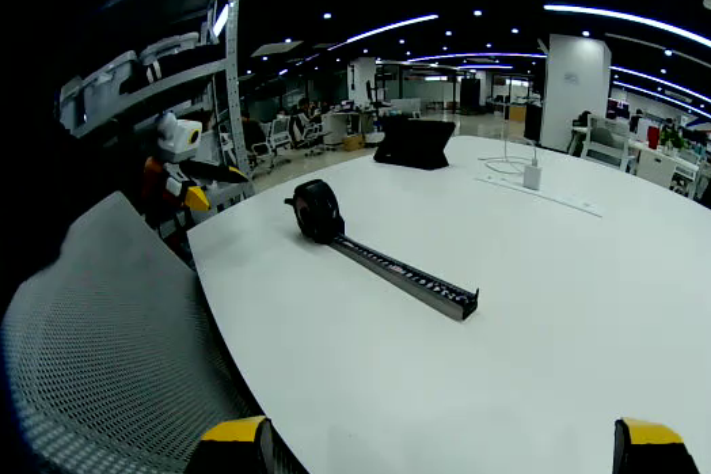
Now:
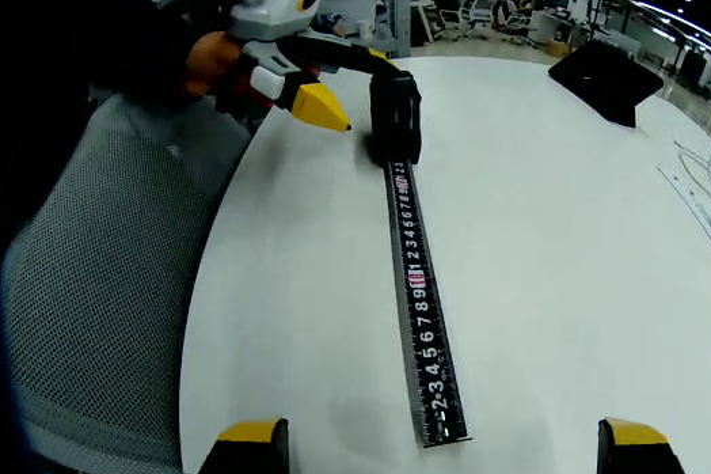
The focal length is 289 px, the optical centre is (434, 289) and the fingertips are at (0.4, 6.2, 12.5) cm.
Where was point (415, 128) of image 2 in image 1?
[336, 216]
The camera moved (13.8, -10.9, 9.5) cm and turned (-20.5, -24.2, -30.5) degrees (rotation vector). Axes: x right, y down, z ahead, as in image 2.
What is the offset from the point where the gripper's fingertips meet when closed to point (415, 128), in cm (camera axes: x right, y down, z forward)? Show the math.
Same point in image 1: (336, 216)
Lens distortion: significant, but it mostly cancels in the depth
Without the rotation = (336, 216) rotated by (20.5, 24.2, 30.5) degrees = (541, 81)
Parallax in x = 541 - 415 = 126 px
Pixels from centre = 541 - 434 = 107 px
Depth = (focal length · move right - pixels from centre · move ahead) / parallax = (289 · 13.8 - 107 · 9.5) / 126 = (3988.2 - 1016.5) / 126 = 2971.7 / 126 = 23.6 cm
Right of the camera ≈ -1.7 cm
Down from the camera ≈ -14.8 cm
From the fingertips = (right, down, depth) - fingertips = (-1.7, -14.8, 23.6) - (0.4, 6.2, 12.5) = (-2.1, -21.0, 11.1) cm
Between the fingers? no
